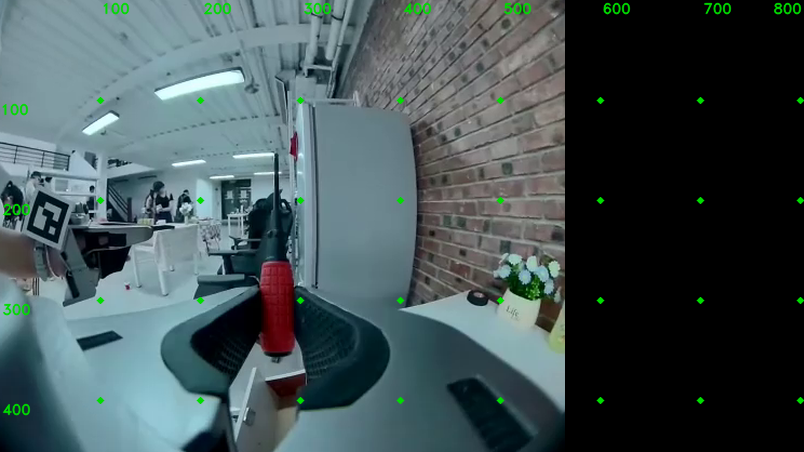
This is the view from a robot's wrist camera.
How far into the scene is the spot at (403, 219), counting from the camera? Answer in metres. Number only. 0.64
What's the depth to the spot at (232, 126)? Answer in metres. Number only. 2.99
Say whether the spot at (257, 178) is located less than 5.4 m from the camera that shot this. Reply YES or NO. YES
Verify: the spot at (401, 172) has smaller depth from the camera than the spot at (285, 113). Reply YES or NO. YES
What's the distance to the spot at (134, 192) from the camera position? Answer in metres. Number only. 3.56
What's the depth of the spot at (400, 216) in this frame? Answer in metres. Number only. 0.64
